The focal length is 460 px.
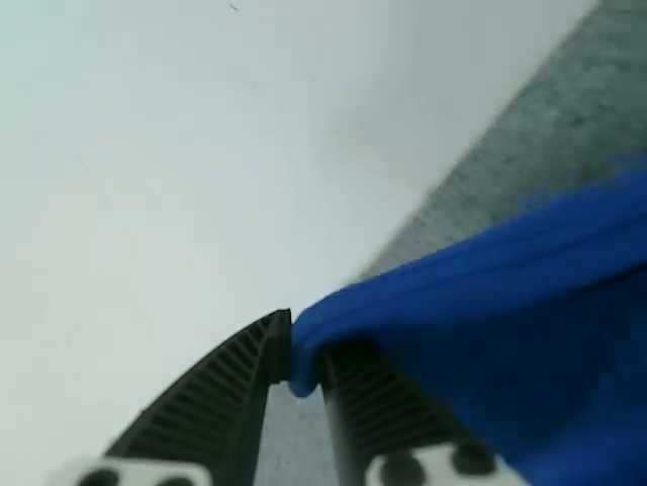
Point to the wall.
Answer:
(203, 131)

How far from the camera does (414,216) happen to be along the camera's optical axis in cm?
34.1

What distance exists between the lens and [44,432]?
0.358 m

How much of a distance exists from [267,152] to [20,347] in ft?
0.698

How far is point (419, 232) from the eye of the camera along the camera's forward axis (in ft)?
1.095

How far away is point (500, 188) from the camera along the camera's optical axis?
29.4 centimetres

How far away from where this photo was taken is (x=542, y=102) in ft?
0.954

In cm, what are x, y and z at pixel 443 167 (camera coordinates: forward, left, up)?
(33.0, -8.8, 5.5)

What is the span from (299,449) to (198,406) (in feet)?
0.966

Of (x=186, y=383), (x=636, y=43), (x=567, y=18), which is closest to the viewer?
(x=186, y=383)

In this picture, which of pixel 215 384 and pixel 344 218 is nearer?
pixel 215 384

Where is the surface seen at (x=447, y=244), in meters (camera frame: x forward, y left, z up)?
(0.312, -0.086, 0.000)

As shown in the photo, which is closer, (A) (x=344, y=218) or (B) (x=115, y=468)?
(B) (x=115, y=468)

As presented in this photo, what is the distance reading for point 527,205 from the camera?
0.912ft

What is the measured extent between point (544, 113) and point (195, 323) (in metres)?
0.281

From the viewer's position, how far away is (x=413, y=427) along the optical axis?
0.087 m

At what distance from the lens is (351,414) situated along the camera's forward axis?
0.093 m
